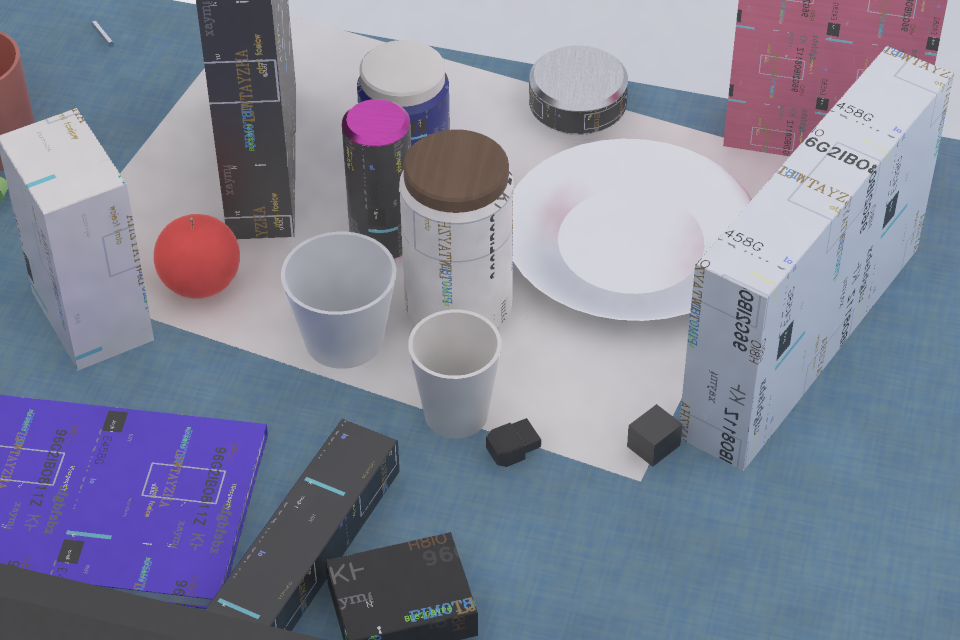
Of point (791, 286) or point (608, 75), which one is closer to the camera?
point (791, 286)

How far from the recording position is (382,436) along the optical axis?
154.5cm

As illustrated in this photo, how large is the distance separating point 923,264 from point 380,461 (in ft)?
1.608

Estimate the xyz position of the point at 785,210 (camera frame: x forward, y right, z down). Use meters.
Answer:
(1.488, 0.214, -0.077)

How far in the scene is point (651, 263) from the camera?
1710mm

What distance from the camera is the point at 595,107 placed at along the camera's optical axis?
1796mm

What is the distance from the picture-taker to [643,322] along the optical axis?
1672mm

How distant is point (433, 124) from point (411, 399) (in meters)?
0.255

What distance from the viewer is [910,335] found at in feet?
5.450

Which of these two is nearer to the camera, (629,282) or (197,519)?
(197,519)

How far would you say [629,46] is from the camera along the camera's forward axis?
290.1cm

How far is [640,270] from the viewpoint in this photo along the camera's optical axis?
1705 millimetres

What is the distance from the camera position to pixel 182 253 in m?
1.647

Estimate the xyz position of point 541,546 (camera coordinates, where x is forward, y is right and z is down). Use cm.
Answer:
(152.5, 4.4, 16.3)

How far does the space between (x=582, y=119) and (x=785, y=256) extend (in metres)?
0.387

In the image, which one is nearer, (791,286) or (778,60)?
(791,286)

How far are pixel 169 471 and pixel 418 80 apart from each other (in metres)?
0.392
